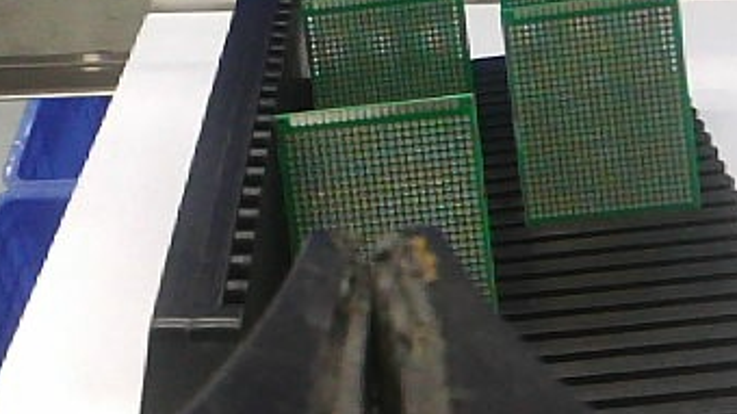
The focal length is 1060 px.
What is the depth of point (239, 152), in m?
0.294
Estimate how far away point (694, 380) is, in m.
0.300
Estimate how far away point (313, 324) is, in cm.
9.5
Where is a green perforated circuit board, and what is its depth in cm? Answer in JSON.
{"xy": [599, 89], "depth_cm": 36.2}
